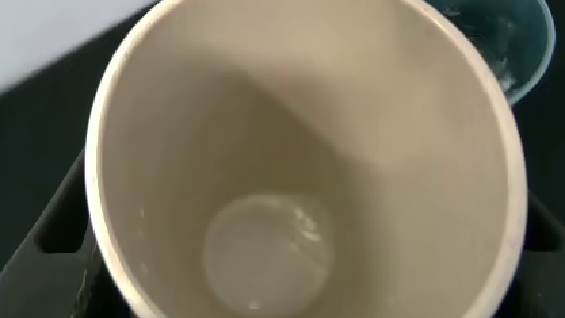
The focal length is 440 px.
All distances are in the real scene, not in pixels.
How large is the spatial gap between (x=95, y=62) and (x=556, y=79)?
1.170ft

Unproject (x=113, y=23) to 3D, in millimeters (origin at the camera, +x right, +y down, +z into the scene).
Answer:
(-155, -124, 383)

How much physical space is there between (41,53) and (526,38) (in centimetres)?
38.3

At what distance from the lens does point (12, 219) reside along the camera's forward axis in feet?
1.285

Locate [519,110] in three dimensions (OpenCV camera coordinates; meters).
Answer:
(0.145, -0.030, 0.281)

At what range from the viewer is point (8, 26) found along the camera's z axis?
340 millimetres

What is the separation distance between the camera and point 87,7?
0.352 metres

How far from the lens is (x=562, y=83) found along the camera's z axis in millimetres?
277

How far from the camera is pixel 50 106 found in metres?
0.397

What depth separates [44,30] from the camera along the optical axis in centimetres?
36.0

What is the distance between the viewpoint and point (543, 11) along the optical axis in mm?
185

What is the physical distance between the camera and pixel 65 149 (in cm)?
38.5

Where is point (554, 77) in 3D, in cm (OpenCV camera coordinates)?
(16.4, -5.0, 27.9)

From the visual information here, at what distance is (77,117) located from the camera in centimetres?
38.5
